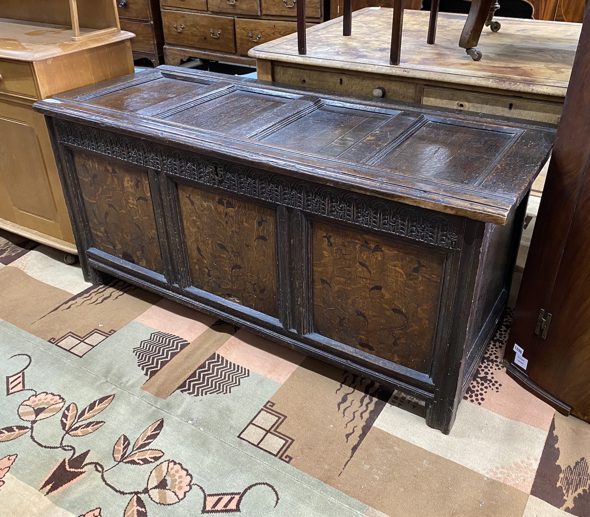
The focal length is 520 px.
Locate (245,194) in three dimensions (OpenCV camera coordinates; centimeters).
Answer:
(-14, -18, 152)

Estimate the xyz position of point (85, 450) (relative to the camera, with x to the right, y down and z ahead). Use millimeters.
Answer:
(-600, 551, 1503)

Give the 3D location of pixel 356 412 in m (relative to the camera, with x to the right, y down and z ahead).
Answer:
(0.19, 0.48, 1.62)

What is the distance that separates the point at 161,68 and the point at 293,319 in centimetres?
127

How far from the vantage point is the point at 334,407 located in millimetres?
1641

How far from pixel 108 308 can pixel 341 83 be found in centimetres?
127

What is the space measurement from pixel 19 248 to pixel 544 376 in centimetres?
227

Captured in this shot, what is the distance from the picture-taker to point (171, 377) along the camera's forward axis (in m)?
1.75

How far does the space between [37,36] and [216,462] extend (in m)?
1.82

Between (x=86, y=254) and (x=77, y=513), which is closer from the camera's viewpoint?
(x=77, y=513)

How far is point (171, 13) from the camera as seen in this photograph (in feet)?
12.8

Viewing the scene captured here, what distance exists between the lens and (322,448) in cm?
151

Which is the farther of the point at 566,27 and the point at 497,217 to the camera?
the point at 566,27

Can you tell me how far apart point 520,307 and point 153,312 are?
1332mm

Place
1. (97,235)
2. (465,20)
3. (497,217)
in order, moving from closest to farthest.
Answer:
1. (497,217)
2. (97,235)
3. (465,20)

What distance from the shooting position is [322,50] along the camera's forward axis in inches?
83.1

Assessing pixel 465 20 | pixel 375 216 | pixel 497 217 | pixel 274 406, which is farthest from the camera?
pixel 465 20

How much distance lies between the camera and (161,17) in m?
4.00

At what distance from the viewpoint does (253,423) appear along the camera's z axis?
1.59 m

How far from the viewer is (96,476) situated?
1.43 metres

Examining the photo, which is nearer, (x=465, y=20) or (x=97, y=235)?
(x=97, y=235)

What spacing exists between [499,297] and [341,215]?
30.7 inches

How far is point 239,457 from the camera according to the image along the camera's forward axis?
1481 millimetres
